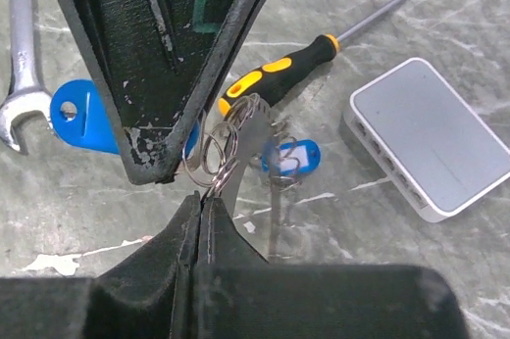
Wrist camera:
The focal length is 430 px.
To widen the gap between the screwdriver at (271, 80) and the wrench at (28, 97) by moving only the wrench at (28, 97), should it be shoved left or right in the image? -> left
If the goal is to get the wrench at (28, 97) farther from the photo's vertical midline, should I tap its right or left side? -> right
